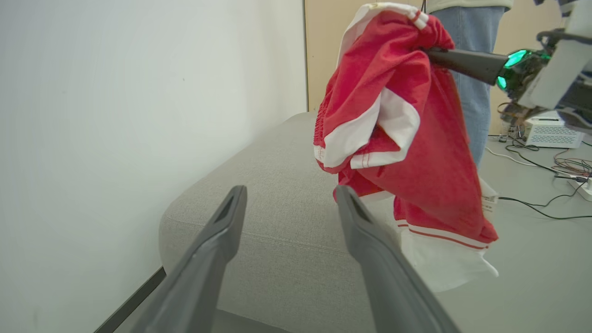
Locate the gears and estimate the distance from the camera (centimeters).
Not found
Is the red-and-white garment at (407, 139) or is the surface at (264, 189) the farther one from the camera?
The surface at (264, 189)
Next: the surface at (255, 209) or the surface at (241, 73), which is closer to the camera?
The surface at (255, 209)
